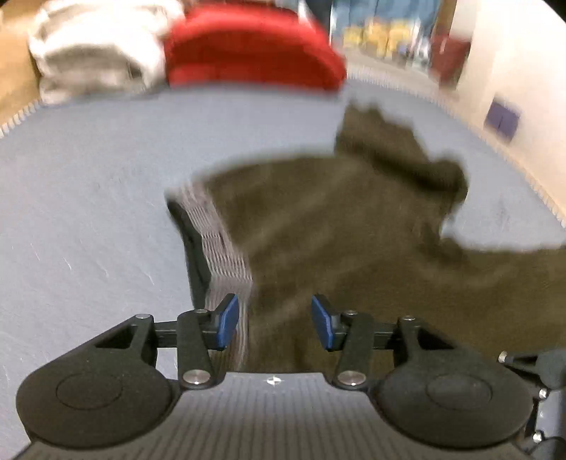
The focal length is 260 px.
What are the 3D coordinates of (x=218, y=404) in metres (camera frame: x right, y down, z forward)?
(-0.014, 0.039, 0.052)

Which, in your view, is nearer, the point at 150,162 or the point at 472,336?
the point at 472,336

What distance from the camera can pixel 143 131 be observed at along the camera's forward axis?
496 mm

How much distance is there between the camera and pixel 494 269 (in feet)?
1.040

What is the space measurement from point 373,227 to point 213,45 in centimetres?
70.1

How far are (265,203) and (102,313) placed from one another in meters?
0.236

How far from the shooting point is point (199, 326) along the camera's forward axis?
0.302 feet

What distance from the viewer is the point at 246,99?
703 millimetres

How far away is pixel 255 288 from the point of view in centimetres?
24.6

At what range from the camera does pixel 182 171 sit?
1.324 feet

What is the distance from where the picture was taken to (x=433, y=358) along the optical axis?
6.2cm

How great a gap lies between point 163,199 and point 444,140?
92.0cm

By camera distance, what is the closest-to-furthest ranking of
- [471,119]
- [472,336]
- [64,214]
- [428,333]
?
[428,333] < [472,336] < [64,214] < [471,119]

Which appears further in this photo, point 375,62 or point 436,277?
point 375,62

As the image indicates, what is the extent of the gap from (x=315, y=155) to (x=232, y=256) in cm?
26.1

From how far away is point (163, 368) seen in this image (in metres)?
0.193

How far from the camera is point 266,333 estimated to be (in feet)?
0.735

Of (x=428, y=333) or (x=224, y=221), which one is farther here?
(x=224, y=221)

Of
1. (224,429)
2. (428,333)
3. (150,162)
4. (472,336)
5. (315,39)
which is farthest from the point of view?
(315,39)

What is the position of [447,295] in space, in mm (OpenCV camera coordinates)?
(217, 74, 281)

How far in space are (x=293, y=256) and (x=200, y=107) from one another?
0.538 meters

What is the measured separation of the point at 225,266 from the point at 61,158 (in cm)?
47.9

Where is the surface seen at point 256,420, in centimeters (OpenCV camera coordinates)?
(-0.4, 4.0, 4.7)
